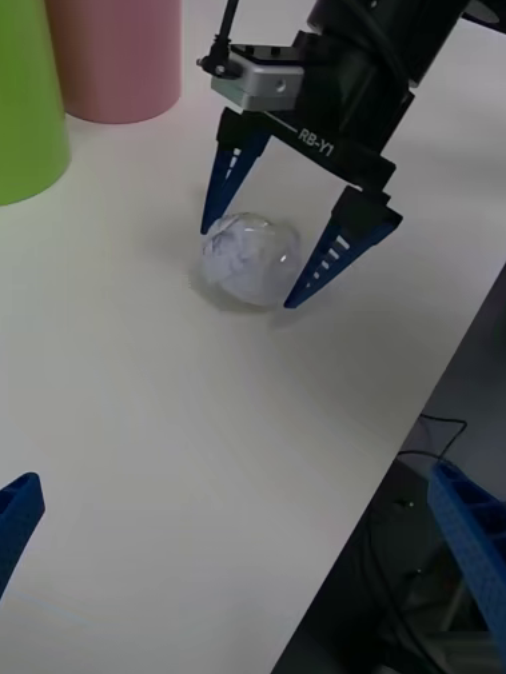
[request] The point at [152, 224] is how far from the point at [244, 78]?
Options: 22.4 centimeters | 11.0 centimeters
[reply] 22.4 centimeters
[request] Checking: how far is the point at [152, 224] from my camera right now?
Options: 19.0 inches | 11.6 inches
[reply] 19.0 inches
